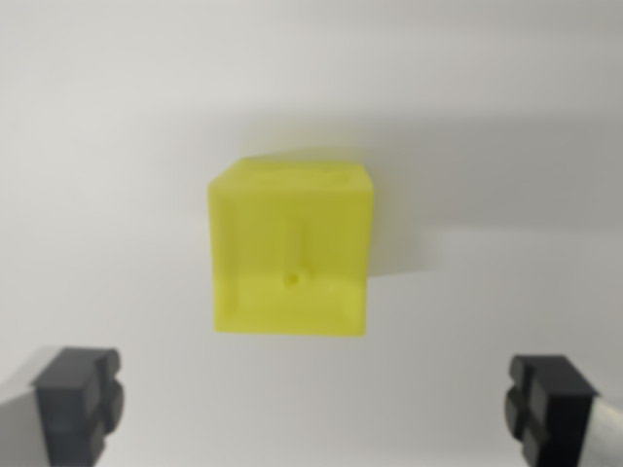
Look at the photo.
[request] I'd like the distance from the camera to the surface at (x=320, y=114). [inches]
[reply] roughly 8.0 inches
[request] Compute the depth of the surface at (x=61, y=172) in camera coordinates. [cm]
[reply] roughly 21.1 centimetres
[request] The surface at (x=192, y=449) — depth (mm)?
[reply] roughly 249 millimetres
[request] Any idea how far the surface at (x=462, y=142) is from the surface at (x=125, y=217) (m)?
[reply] roughly 0.148 metres
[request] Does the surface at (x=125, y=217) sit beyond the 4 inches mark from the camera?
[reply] yep
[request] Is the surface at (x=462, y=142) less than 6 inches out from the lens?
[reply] nope
